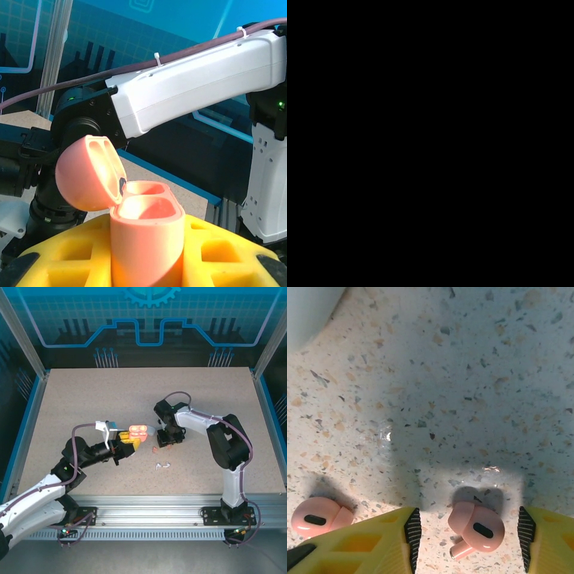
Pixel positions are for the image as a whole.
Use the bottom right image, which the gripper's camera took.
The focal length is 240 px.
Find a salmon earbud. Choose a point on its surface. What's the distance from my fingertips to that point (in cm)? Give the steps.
Where the fingertips would meet: at (469, 518), depth ≈ 9.3 cm
Salmon earbud: at (477, 526), depth ≈ 8.6 cm
Ahead = object depth - fingertip depth = 8.6 - 9.3 = -0.7 cm
Right of the fingertips ≈ 0.3 cm
Down from the fingertips ≈ 0.0 cm
Straight-line distance = √(ahead² + right² + down²) = √((-0.7)² + 0.3² + 0.0²) = 0.8 cm
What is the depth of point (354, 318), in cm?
7.1
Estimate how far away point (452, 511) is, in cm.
9.3
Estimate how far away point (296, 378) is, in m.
0.080
